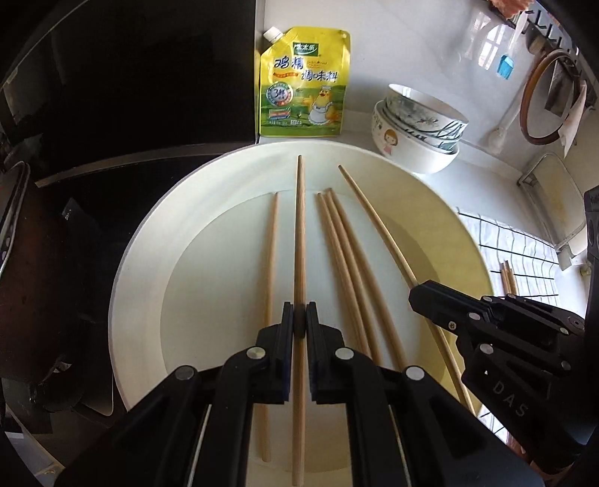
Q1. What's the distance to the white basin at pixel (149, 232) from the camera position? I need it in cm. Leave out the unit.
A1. 13.9

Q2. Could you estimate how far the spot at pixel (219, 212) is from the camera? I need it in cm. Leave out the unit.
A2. 20.4

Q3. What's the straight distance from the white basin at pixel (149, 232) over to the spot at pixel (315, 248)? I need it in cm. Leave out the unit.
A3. 13.7

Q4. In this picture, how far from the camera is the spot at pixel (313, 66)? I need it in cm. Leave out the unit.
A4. 23.9

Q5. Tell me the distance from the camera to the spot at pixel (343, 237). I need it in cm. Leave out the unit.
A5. 20.6

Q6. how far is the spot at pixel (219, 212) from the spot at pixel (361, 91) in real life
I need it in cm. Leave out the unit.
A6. 27.8

